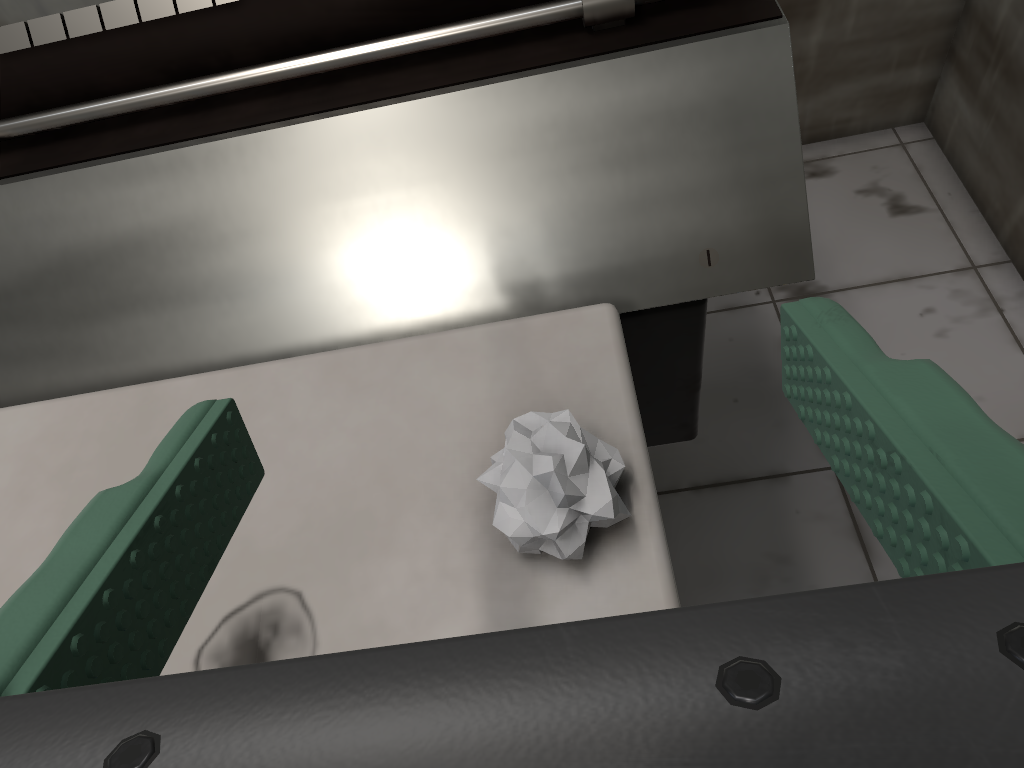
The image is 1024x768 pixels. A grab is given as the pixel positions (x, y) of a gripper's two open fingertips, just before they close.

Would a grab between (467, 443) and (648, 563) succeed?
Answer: Yes

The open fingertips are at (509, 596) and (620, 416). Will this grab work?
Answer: Yes

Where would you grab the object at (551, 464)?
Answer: [[462, 521], [655, 465]]

